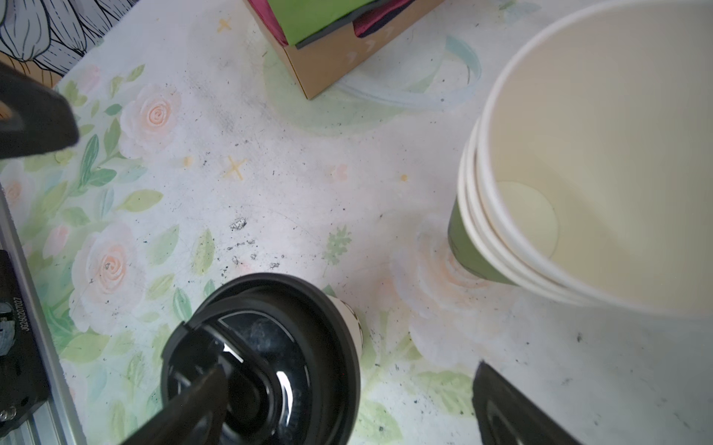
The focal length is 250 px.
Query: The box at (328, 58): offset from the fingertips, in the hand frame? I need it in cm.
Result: 1.7 centimeters left; 12.1 centimeters up; 21.5 centimeters forward
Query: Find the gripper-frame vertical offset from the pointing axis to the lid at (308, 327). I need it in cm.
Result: 1.2 centimeters up
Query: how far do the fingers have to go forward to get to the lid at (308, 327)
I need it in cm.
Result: 1.2 centimeters
